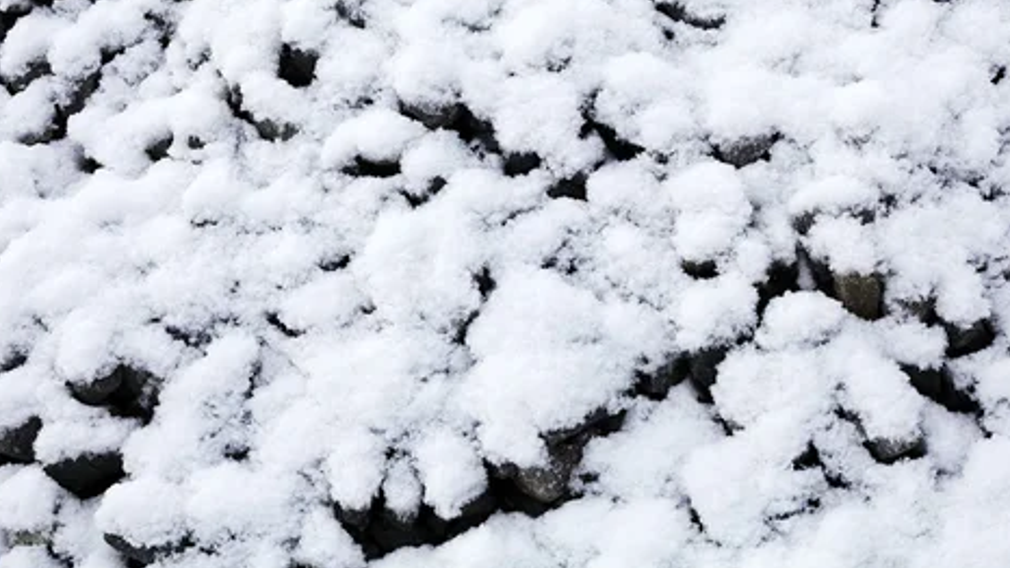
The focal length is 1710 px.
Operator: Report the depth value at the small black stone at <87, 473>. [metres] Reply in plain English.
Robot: The small black stone at <87, 473> sits about 1.6 m away.
